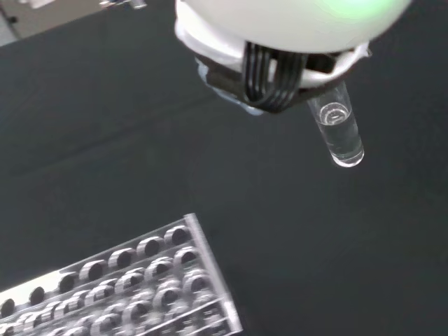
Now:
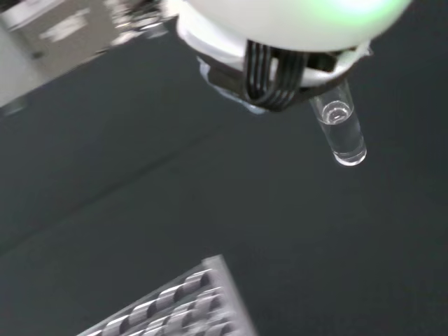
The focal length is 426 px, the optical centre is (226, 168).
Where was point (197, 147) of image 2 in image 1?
[182, 113]
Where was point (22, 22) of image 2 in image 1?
out of view
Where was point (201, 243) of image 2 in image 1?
[180, 203]
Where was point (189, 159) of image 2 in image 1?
[173, 123]
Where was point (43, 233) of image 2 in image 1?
[16, 182]
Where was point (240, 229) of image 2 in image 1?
[220, 193]
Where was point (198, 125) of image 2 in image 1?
[185, 92]
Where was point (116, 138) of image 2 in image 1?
[99, 97]
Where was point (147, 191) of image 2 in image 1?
[128, 150]
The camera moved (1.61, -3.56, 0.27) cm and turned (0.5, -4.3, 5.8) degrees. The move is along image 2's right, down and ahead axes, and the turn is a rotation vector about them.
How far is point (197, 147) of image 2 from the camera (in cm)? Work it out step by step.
Same point in image 1: (182, 113)
Lens distortion: small
With the camera's turn undone = (182, 113) rotated by (-0.5, 4.3, -5.8) degrees = (209, 120)
Parallax in y = 120 - 147 = -27 px
Pixels from centre = 120 - 168 = -48 px
Depth = (focal length * move down - pixels from centre * move ahead) / parallax = (426 * (-3.56) - (-48) * 0.27) / (-27) = (-1516.56 - (-12.96)) / (-27) = -1503.6 / (-27) = 55.7 cm
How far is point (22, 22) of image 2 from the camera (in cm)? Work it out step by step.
Same point in image 1: out of view, so can't triangulate
Depth by eye ≈ 198.6 cm
